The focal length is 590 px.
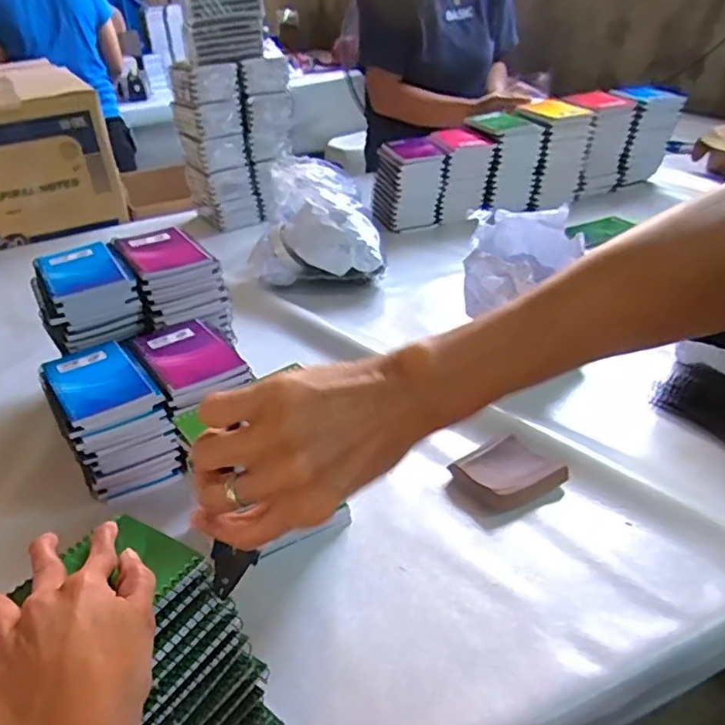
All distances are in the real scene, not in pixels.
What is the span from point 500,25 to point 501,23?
0.023 metres

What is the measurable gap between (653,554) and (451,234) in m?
0.841

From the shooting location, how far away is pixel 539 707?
39.7cm

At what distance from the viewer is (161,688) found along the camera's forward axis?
29.9cm

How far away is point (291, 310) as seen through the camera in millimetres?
932

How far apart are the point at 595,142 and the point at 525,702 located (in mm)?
1197

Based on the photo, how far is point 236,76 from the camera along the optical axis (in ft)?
3.992

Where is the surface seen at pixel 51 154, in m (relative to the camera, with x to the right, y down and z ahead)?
(-0.643, -0.414, 1.232)

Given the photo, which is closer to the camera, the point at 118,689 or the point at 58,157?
the point at 118,689

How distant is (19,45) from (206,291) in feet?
6.823

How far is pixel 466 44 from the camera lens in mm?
1684

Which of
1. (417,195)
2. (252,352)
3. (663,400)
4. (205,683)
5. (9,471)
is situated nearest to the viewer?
(205,683)

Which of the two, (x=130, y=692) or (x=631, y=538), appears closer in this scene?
(x=130, y=692)

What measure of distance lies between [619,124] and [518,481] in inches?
40.71

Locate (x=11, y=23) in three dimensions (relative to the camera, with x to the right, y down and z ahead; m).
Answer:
(-1.224, -1.141, 2.147)

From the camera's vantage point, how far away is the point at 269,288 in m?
1.023

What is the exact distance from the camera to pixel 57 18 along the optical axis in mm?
2181

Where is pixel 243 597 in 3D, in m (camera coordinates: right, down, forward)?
(-0.101, 0.199, 0.463)

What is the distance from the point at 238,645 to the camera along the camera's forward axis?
0.347m

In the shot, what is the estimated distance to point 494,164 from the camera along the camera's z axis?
1.282 metres

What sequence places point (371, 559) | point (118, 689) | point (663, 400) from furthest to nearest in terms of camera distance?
point (663, 400)
point (371, 559)
point (118, 689)

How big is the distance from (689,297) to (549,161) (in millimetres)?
1058
